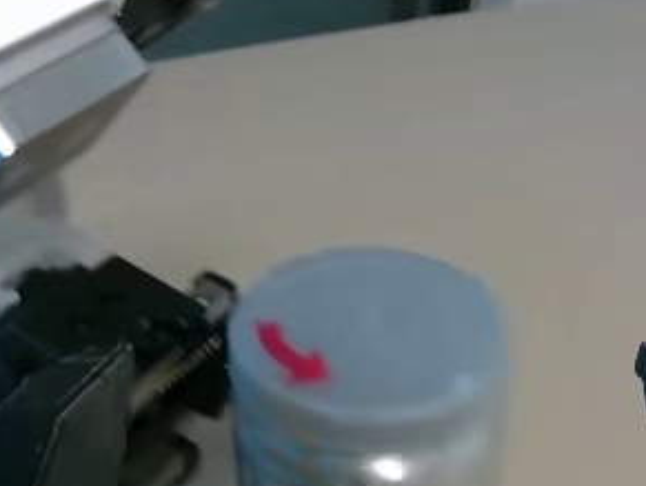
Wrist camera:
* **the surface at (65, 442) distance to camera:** 0.097m
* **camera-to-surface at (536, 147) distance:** 0.649m
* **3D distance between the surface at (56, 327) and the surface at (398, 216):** 0.392m
